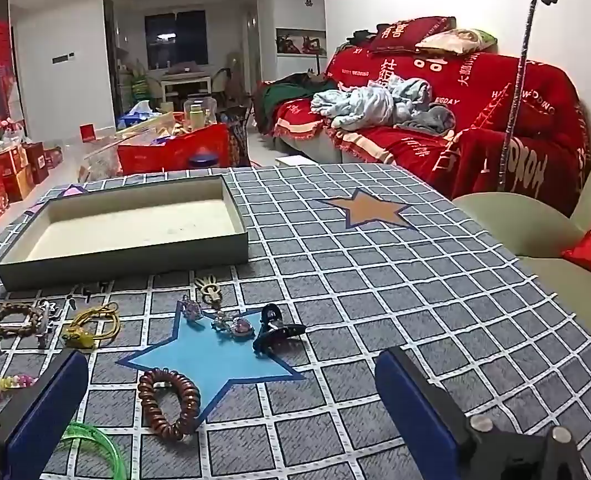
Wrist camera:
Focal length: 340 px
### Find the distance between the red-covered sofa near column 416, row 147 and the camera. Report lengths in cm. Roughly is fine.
130 cm

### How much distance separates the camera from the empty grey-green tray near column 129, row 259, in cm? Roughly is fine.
31 cm

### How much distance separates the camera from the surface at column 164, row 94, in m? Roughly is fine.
5.20 m

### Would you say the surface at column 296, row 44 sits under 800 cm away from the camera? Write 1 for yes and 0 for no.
1

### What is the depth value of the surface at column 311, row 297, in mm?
313 mm

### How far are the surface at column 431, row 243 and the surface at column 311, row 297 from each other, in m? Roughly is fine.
0.20 m

